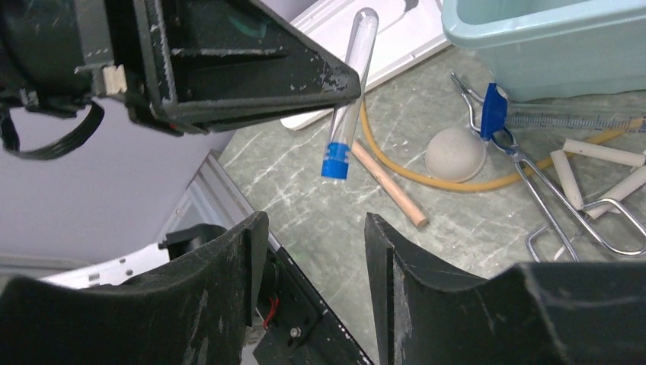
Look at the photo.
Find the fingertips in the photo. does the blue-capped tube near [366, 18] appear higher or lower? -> Higher.
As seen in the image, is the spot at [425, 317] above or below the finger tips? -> Below.
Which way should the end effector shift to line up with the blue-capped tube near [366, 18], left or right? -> Right.
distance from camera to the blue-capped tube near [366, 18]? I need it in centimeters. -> Approximately 15.5 centimetres.
